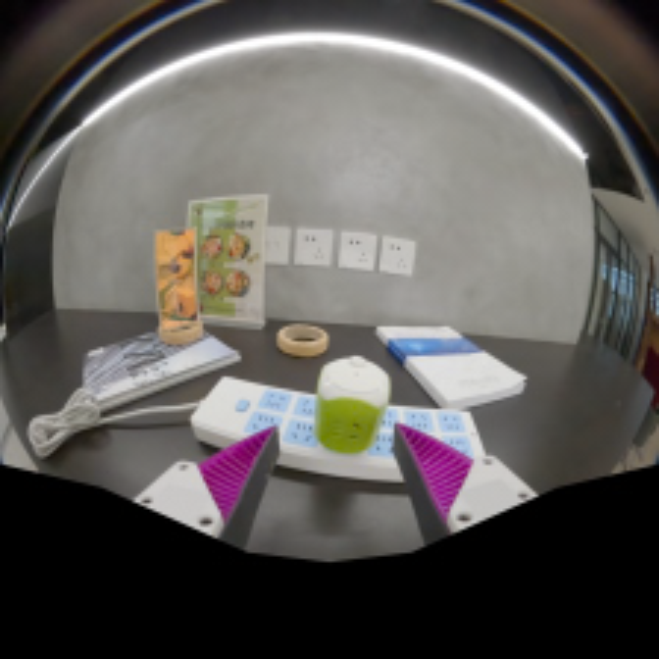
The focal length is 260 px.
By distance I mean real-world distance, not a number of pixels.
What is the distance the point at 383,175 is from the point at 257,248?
398mm

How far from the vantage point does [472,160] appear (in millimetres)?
577

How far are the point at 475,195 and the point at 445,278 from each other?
29.0 centimetres

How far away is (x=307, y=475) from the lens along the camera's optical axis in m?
0.26

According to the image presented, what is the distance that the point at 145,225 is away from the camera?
62.6cm

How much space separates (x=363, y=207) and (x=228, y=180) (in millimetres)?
393

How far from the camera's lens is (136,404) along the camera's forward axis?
0.33m

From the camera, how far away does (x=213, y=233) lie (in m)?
0.58

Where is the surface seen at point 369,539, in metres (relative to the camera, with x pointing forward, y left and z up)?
(0.183, -0.038, -0.206)

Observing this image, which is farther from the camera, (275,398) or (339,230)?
(339,230)

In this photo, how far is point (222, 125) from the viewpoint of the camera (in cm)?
53.7

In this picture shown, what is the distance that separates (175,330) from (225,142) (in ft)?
1.84

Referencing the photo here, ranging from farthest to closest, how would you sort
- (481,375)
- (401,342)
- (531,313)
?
1. (531,313)
2. (401,342)
3. (481,375)

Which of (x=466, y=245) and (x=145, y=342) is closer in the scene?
(x=145, y=342)

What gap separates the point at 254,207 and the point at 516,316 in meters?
0.91

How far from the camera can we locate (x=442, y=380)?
17.10 inches

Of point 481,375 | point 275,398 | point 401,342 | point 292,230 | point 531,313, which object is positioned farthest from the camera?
point 531,313

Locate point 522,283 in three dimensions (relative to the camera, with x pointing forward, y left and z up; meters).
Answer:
(0.706, -0.676, 0.158)

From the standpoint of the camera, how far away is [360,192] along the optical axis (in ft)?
2.05

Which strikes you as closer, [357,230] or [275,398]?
[275,398]

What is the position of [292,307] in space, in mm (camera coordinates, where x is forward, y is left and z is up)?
(729, 106, 61)

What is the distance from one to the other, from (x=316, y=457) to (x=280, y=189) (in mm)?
646

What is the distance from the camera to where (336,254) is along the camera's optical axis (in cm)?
68.1
